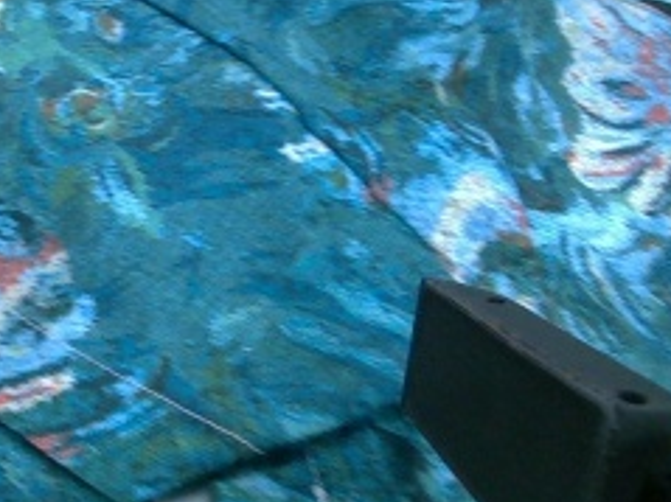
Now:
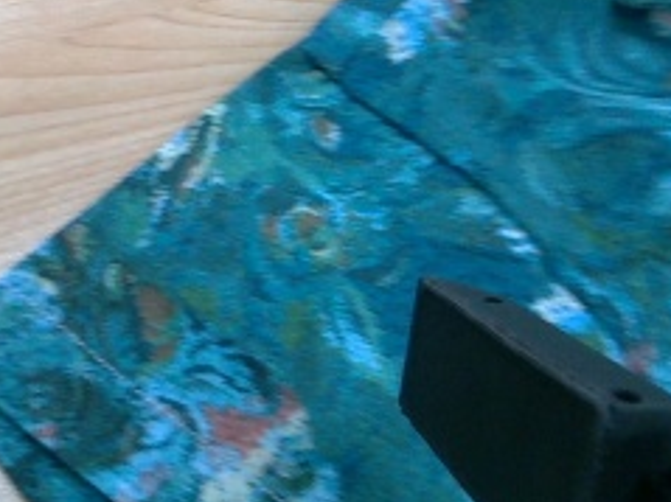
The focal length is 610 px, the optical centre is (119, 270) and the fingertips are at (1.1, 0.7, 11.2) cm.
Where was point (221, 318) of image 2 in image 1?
out of view
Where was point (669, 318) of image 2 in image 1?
[409, 154]
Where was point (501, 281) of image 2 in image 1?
[255, 134]
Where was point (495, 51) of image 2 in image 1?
out of view
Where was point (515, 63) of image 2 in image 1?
out of view
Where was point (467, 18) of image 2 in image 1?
out of view
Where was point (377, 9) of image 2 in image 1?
out of view
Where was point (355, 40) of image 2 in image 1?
out of view
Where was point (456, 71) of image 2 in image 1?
out of view
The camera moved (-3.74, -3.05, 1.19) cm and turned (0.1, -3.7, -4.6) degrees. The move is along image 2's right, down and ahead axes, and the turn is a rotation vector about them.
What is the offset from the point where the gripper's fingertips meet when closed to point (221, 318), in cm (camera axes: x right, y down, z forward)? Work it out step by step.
Match in image 1: out of view, so can't triangulate
Depth by eye ≈ 11.9 cm
Right of the camera = (x - centre x) × depth / focal length = (221 - 119) × 11.9 / 610 = 2.0 cm
Down from the camera = (y - centre y) × depth / focal length = (318 - 270) × 11.9 / 610 = 0.9 cm
From the fingertips = (right, down, depth) - fingertips = (2.0, 0.9, 11.9) - (1.1, 0.7, 11.2) = (0.9, 0.2, 0.7) cm
Between the fingers? maybe
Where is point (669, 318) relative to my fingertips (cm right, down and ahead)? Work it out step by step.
Match in image 1: (409, 154)
Lens distortion: small
Corrected for the turn = (409, 154) rotated by (-0.1, 3.7, 4.6) degrees = (468, 177)
Disparity in x = 468 - 669 = -201 px
Pixels from centre = 468 - 119 = 349 px
Depth = (focal length × move right - pixels from centre × move ahead) / disparity = (610 × (-3.74) - 349 × 1.19) / (-201) = (-2281.4 - 415.31) / (-201) = -2696.71 / (-201) = 13.4 cm
Right of the camera = (x - centre x) × depth / focal length = (669 - 119) × 13.4 / 610 = 12.1 cm
Down from the camera = (y - centre y) × depth / focal length = (318 - 270) × 13.4 / 610 = 1.1 cm
From the fingertips = (right, down, depth) - fingertips = (12.1, 1.1, 13.4) - (1.1, 0.7, 11.2) = (11.0, 0.4, 2.2) cm
Between the fingers? no
